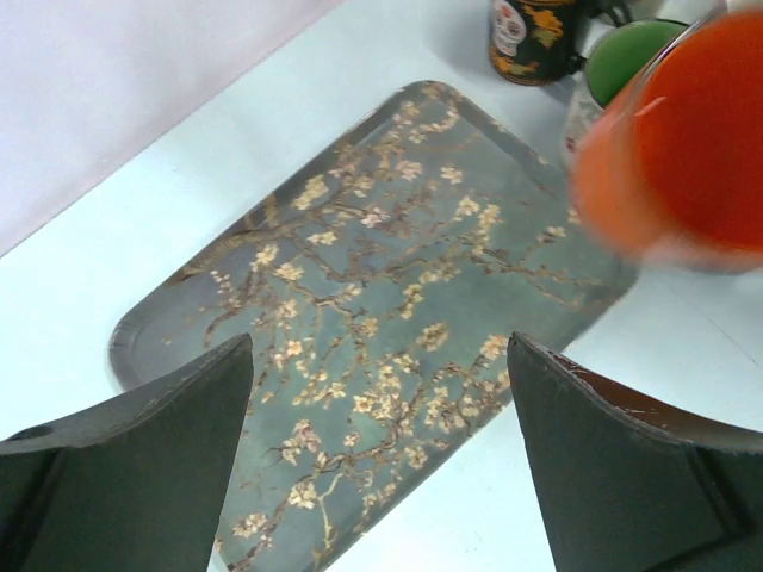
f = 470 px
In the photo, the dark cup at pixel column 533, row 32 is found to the right of the gripper.
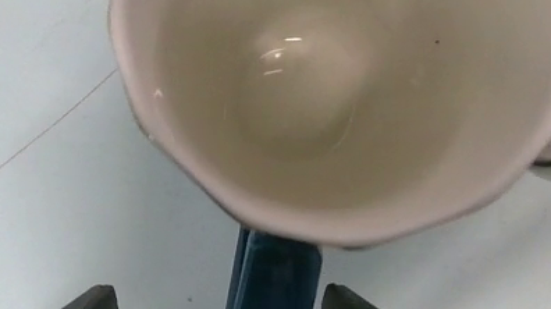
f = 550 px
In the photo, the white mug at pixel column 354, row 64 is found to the right of the gripper.
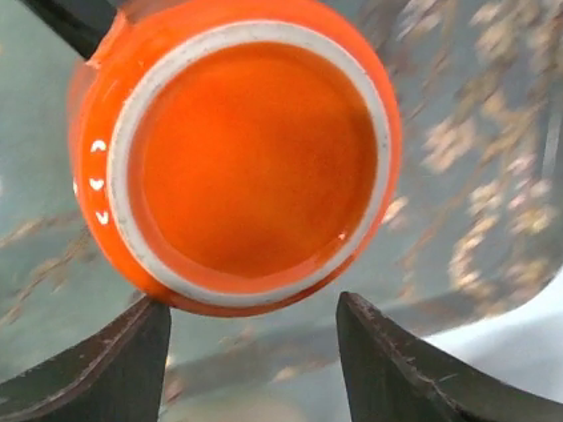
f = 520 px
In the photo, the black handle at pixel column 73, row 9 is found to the left of the gripper.
